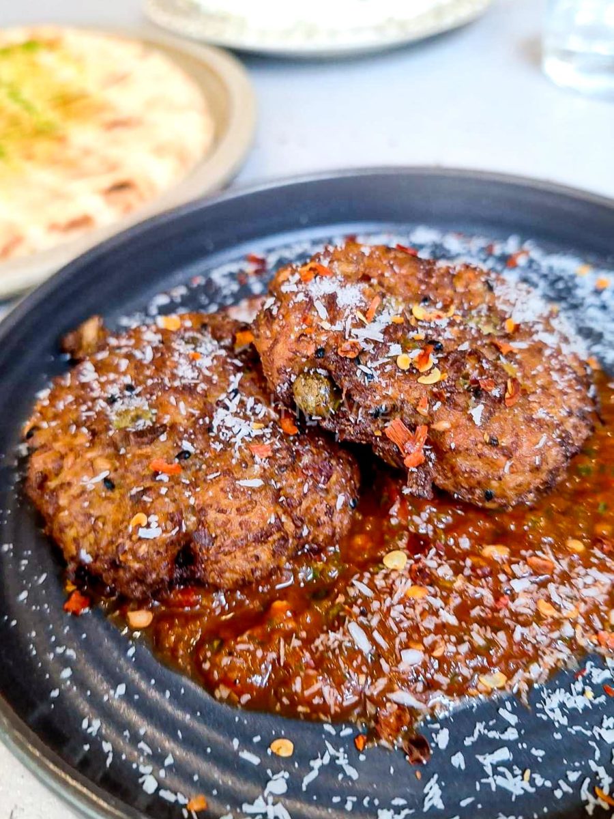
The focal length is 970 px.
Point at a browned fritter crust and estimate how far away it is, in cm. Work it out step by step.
Pixel: (443, 377)
Edge pixels: (269, 291), (584, 438)
Apparent size = sqrt((584 - 269)^2 + (438 - 291)^2) = 348 px
Actual size ≈ 8.6 cm
Depth = focal length * actual size / apparent size = 970 * 8.6 / 348 = 24.0 cm
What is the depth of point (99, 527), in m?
0.227
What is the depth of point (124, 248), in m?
0.285
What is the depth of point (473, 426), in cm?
23.3
